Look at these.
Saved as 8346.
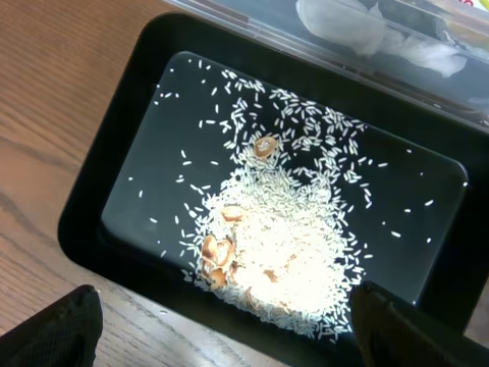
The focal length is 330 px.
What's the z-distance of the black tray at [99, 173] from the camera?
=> Estimated at 23.6 cm.
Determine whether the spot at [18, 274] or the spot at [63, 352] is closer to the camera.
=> Should be the spot at [63, 352].
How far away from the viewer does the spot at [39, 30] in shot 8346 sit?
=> The spot at [39, 30] in shot 8346 sits about 26.7 cm away.
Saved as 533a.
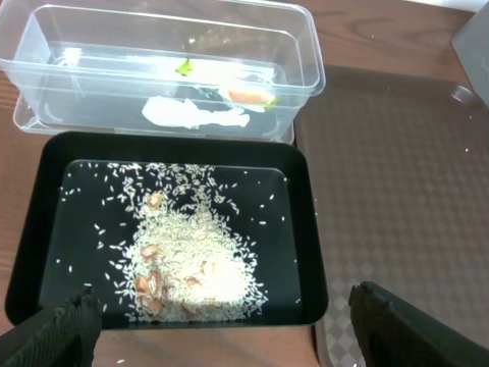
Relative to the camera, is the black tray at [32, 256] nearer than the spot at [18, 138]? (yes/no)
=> Yes.
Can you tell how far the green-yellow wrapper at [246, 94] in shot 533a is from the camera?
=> About 32.6 cm from the camera.
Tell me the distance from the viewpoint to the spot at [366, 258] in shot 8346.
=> 25.5 cm or so.
